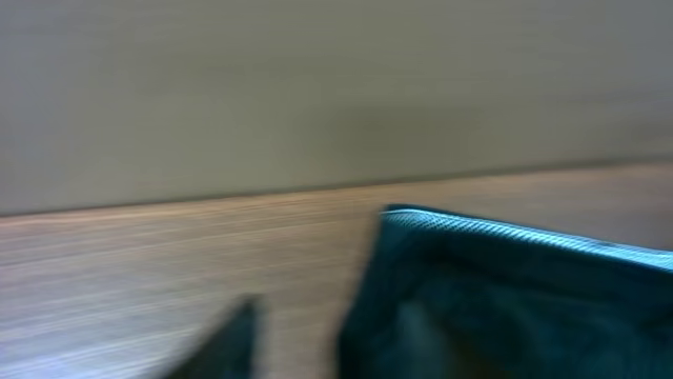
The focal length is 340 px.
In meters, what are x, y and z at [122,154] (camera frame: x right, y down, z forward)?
(-0.141, -0.024, 0.223)

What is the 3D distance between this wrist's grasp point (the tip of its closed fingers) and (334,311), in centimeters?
15.5

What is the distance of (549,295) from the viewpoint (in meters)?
0.26

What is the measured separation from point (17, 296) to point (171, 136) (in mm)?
150

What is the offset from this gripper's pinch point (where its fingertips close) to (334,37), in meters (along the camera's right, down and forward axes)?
(0.000, -0.114, 0.083)

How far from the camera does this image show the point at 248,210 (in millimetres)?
282

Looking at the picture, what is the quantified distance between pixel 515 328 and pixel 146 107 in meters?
0.28

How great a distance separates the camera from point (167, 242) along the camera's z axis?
258 millimetres

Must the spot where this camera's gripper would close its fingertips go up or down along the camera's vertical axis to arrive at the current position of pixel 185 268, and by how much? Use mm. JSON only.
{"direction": "down", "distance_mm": 23}

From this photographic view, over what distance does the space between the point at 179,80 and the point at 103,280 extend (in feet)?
0.51

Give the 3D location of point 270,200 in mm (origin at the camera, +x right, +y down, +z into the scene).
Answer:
(-56, 8, 289)

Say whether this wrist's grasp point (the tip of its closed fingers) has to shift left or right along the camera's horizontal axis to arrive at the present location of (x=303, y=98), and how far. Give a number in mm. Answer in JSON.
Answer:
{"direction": "left", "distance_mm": 20}

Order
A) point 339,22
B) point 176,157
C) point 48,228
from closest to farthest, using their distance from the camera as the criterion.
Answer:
1. point 339,22
2. point 176,157
3. point 48,228

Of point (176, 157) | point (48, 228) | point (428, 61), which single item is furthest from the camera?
point (48, 228)

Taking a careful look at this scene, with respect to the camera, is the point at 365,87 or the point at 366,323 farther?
the point at 366,323

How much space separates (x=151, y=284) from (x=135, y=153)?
92mm

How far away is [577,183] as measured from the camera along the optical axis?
0.34 metres

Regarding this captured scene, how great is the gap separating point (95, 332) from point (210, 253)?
8.4cm

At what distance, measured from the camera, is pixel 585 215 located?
1.034 feet

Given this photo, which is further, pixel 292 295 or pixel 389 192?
pixel 389 192

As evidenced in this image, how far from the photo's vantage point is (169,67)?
0.575 ft

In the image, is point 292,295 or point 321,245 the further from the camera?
point 321,245

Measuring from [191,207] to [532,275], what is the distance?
0.28m

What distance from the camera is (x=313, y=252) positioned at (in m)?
0.27

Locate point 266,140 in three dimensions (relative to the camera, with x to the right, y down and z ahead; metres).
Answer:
(-0.049, -0.035, 0.237)

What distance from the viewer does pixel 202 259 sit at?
0.25 m

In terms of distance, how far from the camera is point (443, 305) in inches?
9.84
